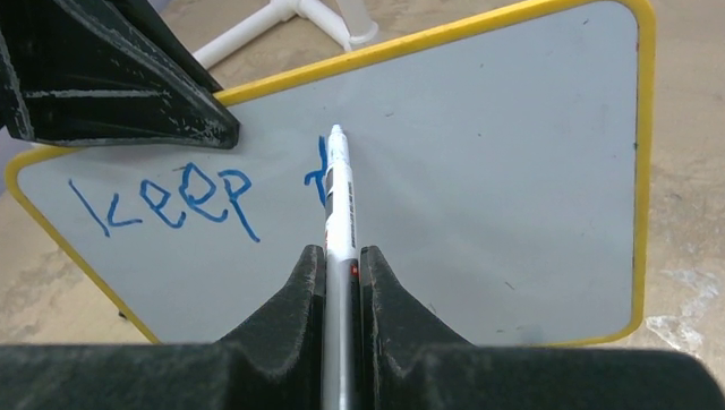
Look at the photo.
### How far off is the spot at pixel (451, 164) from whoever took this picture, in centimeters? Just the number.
22.1

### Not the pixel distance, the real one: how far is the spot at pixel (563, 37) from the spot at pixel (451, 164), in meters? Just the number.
0.068

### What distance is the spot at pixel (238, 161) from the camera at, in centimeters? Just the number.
22.6

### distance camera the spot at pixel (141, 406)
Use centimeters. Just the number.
3.1

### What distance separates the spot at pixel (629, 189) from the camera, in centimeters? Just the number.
22.5

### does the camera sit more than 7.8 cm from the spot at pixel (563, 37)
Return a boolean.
True

